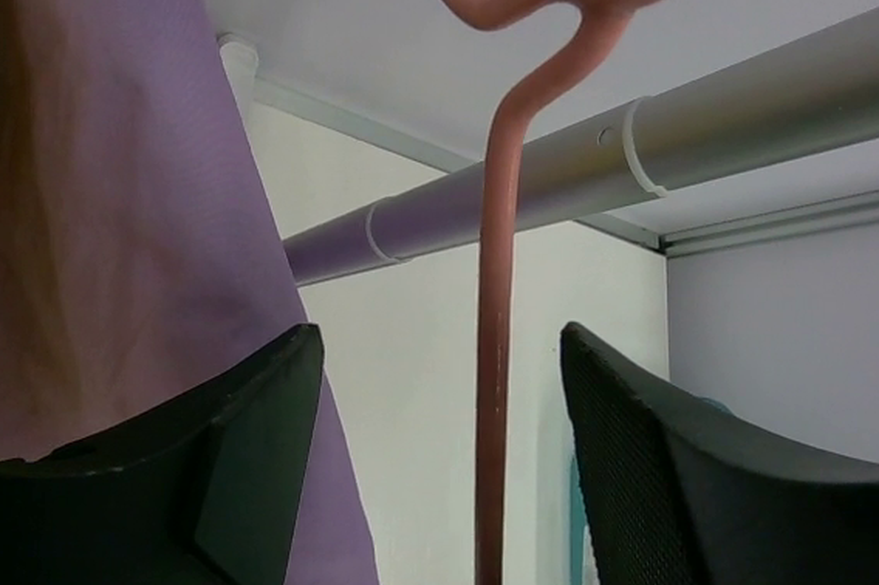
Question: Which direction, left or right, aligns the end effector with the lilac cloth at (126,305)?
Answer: left

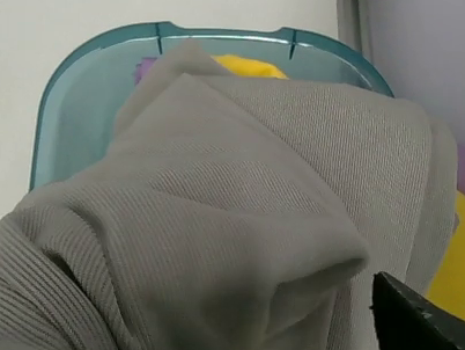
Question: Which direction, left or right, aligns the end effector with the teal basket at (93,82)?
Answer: left

